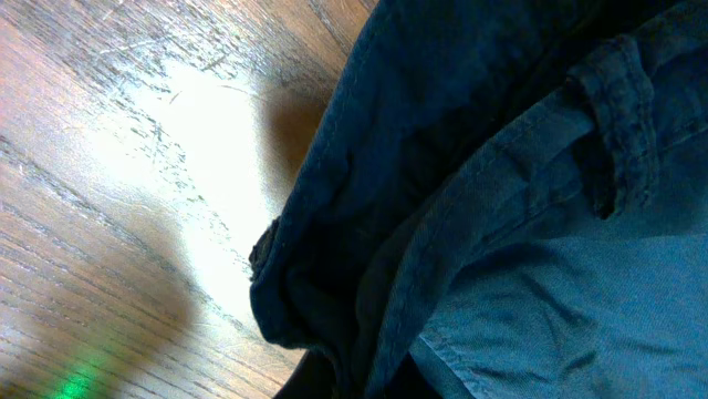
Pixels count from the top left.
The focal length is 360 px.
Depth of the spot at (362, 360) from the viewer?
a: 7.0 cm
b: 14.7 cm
a
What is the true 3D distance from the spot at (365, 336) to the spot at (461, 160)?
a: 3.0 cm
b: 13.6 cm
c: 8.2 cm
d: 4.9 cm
d
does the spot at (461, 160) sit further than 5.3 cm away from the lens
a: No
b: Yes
b
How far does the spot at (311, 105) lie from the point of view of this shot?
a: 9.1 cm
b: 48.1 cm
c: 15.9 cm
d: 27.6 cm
a
